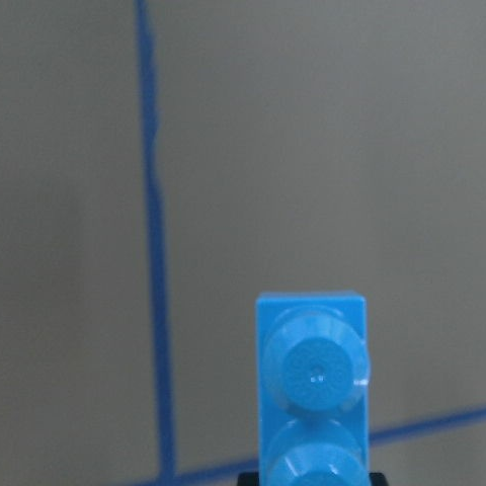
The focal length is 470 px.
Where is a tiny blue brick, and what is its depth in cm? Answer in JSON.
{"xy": [313, 354], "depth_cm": 13.3}
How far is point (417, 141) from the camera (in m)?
0.33
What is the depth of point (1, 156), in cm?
25.5
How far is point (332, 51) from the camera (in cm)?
31.2
